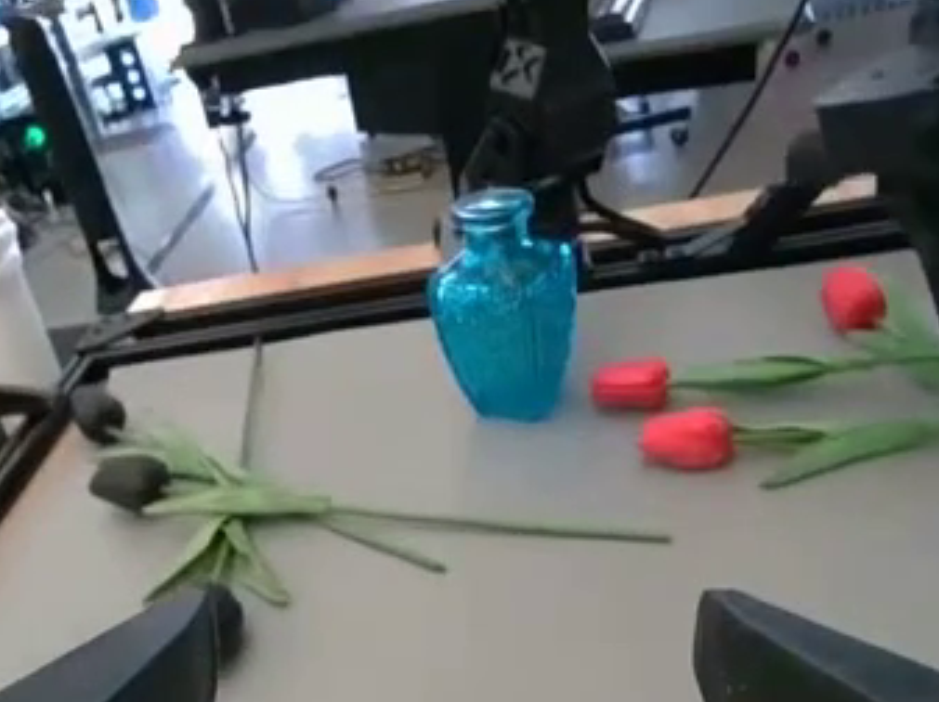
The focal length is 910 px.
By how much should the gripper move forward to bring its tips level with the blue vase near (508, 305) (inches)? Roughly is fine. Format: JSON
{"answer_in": 16}
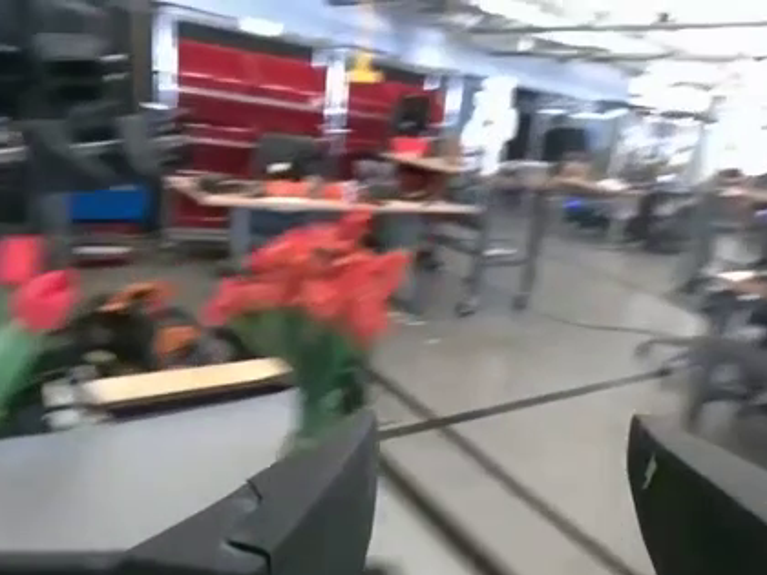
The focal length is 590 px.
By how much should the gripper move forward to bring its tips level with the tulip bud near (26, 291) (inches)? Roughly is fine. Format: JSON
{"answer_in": 11}
